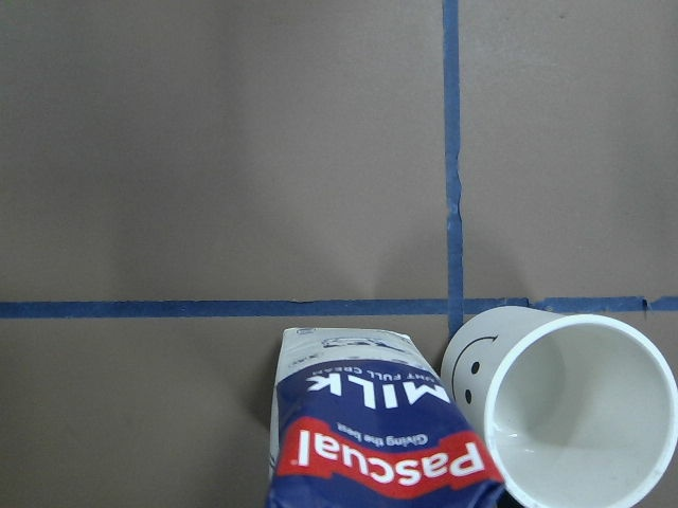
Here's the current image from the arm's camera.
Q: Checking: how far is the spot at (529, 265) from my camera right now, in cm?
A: 31.3
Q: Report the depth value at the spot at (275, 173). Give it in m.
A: 0.300
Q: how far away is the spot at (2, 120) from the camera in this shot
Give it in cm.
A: 28.7
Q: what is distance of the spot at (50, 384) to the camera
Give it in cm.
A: 28.8
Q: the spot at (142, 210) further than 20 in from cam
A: nope
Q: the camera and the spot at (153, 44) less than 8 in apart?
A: nope
